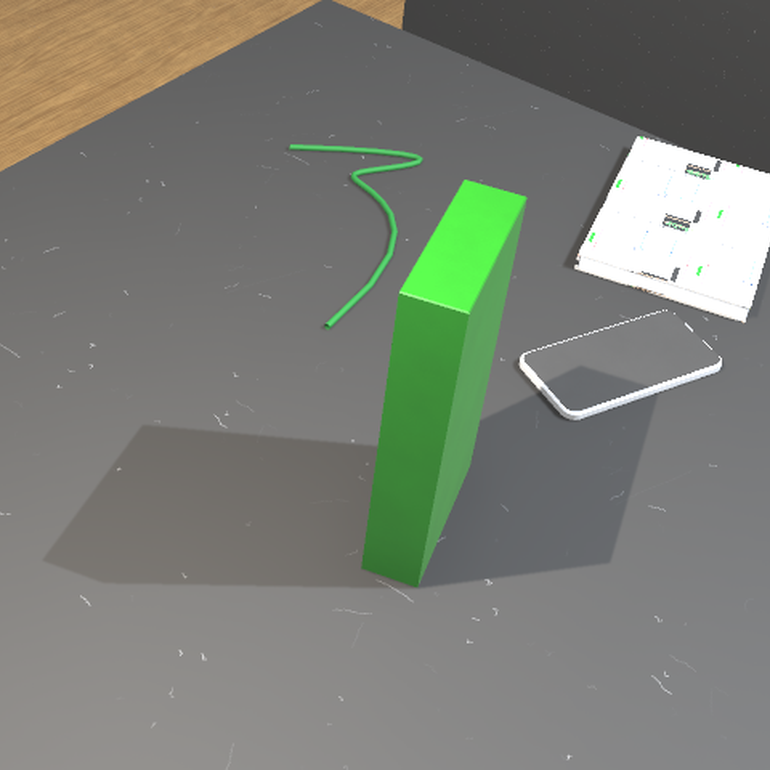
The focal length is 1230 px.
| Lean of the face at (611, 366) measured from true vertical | 90° |
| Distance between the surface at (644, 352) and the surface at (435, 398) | 34 centimetres |
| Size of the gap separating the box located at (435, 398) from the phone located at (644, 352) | 9 centimetres |
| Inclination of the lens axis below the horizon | 43° |
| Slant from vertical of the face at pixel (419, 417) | 0° |
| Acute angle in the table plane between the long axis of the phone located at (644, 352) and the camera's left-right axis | 29° |
